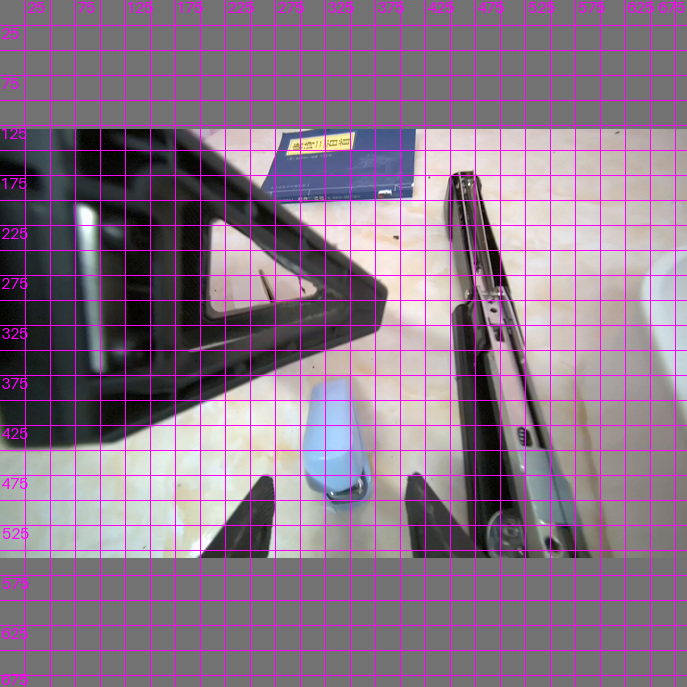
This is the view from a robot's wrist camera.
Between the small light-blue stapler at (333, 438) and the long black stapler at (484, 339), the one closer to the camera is the small light-blue stapler.
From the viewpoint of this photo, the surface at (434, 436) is 14.4 centimetres away.
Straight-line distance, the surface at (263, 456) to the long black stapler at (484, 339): 14.5 centimetres.
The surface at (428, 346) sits 17.6 centimetres from the camera.
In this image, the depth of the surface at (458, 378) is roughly 15.7 centimetres.
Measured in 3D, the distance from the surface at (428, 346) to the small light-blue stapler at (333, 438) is 10.1 centimetres.
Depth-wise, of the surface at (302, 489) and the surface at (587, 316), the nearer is the surface at (302, 489).
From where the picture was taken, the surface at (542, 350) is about 16.3 centimetres away.
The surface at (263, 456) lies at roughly 15.1 centimetres from the camera.
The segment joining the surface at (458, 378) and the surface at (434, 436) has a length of 3.8 centimetres.
